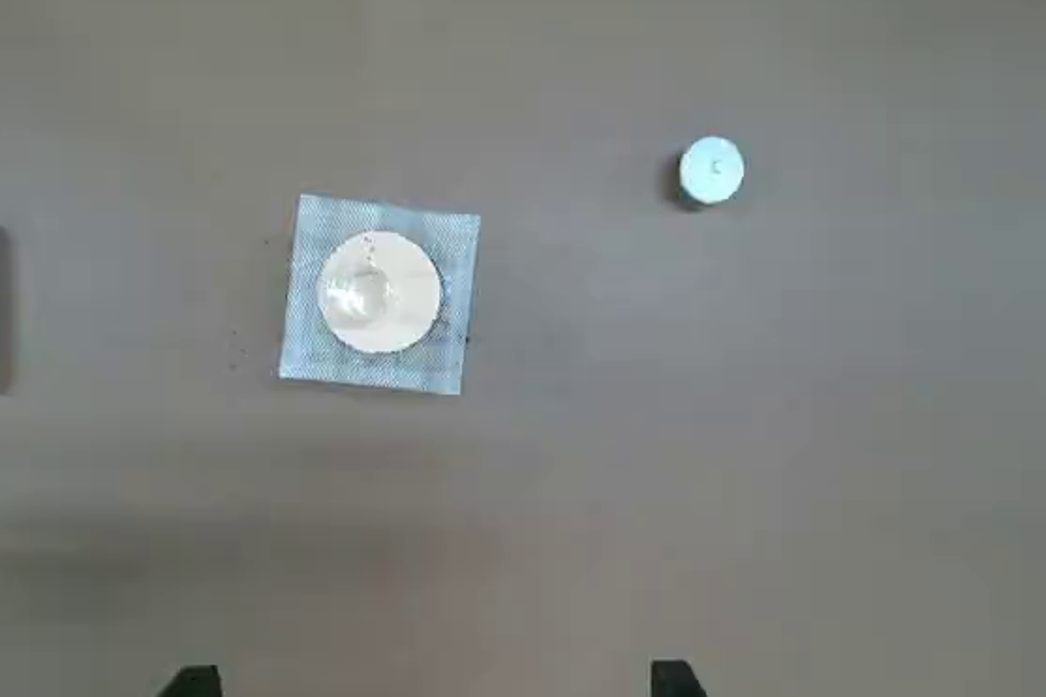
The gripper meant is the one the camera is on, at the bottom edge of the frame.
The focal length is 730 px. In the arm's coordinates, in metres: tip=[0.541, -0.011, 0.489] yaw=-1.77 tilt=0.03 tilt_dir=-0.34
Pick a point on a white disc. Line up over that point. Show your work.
White disc: at (380, 294)
Spot straight below the gripper: (473, 428)
Error right in the image ≈ -0.061 m
Error up in the image ≈ 0.107 m
Image right, in the arm's axes = (cos(yaw), sin(yaw)) = (cos(-1.77), sin(-1.77)) = (-0.198, -0.980)
Image up, in the arm's axes = (-sin(yaw), cos(yaw)) = (0.980, -0.198)
Move = error right · image right + error up · image up = -0.061 · (-0.198, -0.980) + 0.107 · (0.980, -0.198) = (0.117, 0.039) m
Goal = tip + move = (0.541, -0.011) + (0.117, 0.039) = (0.658, 0.028) m
Length of the move = √(0.117² + 0.039²) = 0.123 m
Lined up before the move (within 0.02 m)? 0.123 ≥ 0.02, so no
